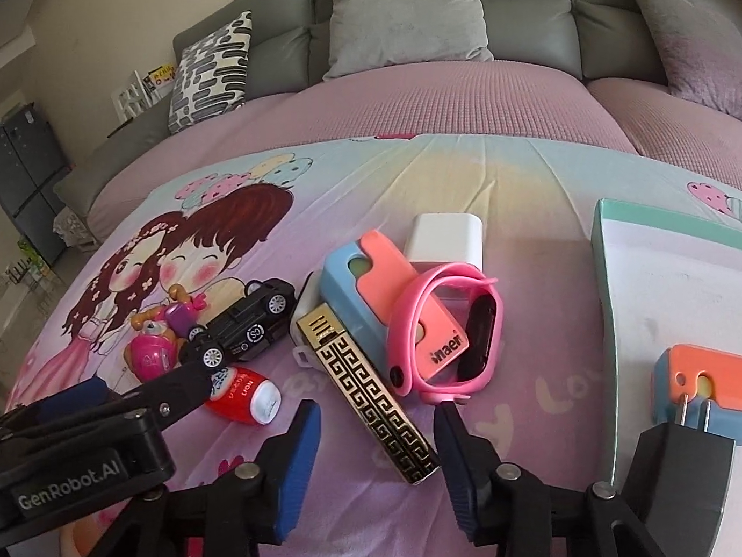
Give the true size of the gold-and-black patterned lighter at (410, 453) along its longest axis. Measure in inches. ~3.1 in
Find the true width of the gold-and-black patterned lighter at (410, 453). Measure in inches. ~0.6 in
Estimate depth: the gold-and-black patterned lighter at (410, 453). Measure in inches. ~4.5 in
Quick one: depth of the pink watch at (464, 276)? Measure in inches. ~5.6 in
